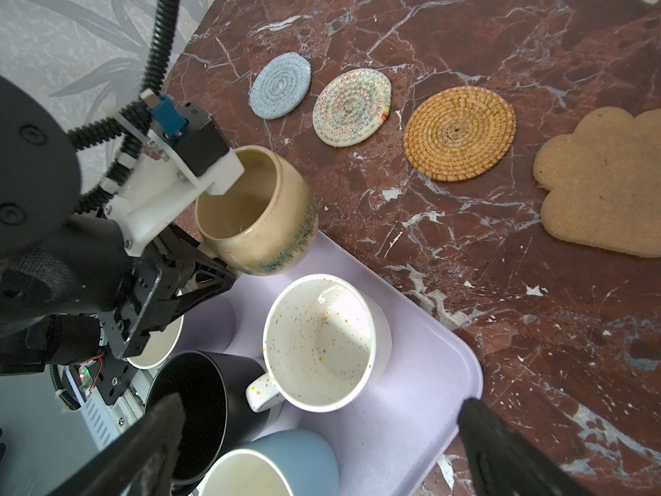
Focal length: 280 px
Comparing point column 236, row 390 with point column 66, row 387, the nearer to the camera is point column 236, row 390.
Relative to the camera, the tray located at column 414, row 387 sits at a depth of 10.1 inches.
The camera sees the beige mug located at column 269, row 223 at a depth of 8.2 inches.
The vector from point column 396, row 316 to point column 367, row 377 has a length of 3.6 inches.
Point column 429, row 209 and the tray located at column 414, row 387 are 6.4 inches apart.
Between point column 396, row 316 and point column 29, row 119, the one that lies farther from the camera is point column 396, row 316.
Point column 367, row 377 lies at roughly 7.8 inches from the camera.
